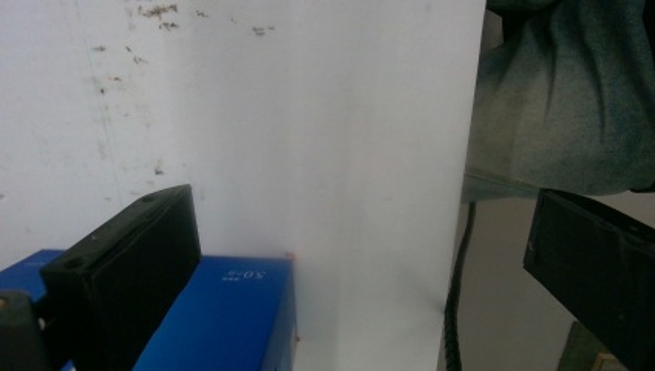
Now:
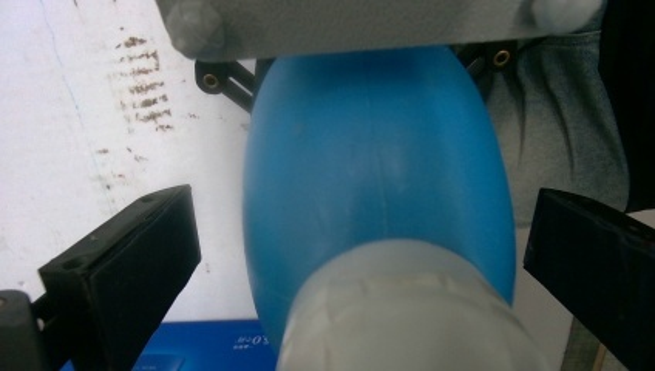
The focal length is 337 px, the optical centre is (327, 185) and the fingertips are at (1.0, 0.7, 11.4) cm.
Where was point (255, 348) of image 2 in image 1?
[246, 282]
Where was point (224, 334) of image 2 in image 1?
[215, 267]
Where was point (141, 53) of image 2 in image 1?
out of view
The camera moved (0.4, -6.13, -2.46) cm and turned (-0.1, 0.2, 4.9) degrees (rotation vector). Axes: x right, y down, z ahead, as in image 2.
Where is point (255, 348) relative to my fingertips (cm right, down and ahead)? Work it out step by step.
In image 1: (246, 282)
Lens distortion: small
Without the rotation = (246, 282) rotated by (0.1, -0.2, -4.9) degrees = (253, 288)
Disparity in y = 288 − 348 = -60 px
Pixels from centre = 288 − 185 = 103 px
Depth = (focal length × move down − pixels from centre × move ahead) ÷ disparity = (337 × (-6.13) − 103 × (-2.46)) ÷ (-60) = (-2065.81 − (-253.38)) ÷ (-60) = -1812.43 ÷ (-60) = 30.2 cm
Right of the camera = (x − centre x) × depth ÷ focal length = (255 − 327) × 30.2 ÷ 337 = -6.5 cm
Down from the camera = (y − centre y) × depth ÷ focal length = (348 − 185) × 30.2 ÷ 337 = 14.6 cm
From the fingertips = (right, down, depth) − fingertips = (-6.5, 14.6, 30.2) − (1.0, 0.7, 11.4) = (-7.5, 13.9, 18.8) cm
If I closed now, would that point be between the fingertips? no
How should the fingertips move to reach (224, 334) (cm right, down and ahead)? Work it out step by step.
In image 1: (215, 267)
Lens distortion: small
Without the rotation = (215, 267) rotated by (0.1, -0.2, -4.9) degrees = (221, 276)
Disparity in y = 276 − 334 = -58 px
Pixels from centre = 276 − 185 = 91 px
Depth = (focal length × move down − pixels from centre × move ahead) ÷ disparity = (337 × (-6.13) − 91 × (-2.46)) ÷ (-58) = (-2065.81 − (-223.86)) ÷ (-58) = -1841.95 ÷ (-58) = 31.8 cm
Right of the camera = (x − centre x) × depth ÷ focal length = (224 − 327) × 31.8 ÷ 337 = -9.7 cm
Down from the camera = (y − centre y) × depth ÷ focal length = (334 − 185) × 31.8 ÷ 337 = 14.1 cm
From the fingertips = (right, down, depth) − fingertips = (-9.7, 14.1, 31.8) − (1.0, 0.7, 11.4) = (-10.7, 13.4, 20.4) cm
If I closed now, would that point be between the fingertips? no
